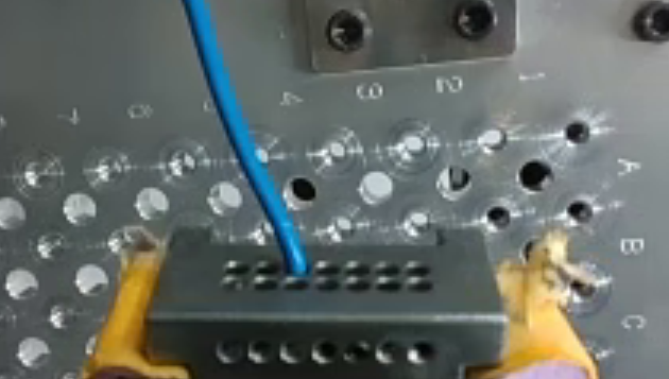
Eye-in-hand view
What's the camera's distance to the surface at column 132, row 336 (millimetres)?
120 mm
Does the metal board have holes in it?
Yes, it has many holes.
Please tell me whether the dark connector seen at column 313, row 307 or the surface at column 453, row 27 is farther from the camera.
the surface at column 453, row 27
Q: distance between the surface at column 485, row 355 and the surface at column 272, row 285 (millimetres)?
28 mm
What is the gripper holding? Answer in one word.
Connector
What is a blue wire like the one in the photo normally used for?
It is normally used to carry electrical power or signals.
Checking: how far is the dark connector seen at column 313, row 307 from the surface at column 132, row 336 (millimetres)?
24 mm
